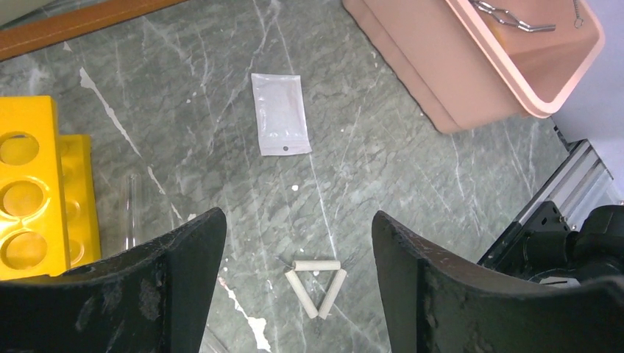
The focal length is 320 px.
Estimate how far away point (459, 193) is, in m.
0.445
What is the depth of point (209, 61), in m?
0.349
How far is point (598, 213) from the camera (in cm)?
37.6
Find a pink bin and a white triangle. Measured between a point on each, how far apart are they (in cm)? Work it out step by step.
Pink bin: at (477, 80), depth ≈ 34.6 cm
White triangle: at (306, 266), depth ≈ 32.9 cm
Offset in the image plane ≈ 27.3 cm
Depth offset = 34.6 - 32.9 = 1.7 cm
Total distance = sqrt(offset in the image plane^2 + depth offset^2) = sqrt(27.3^2 + 1.7^2) = 27.4 cm
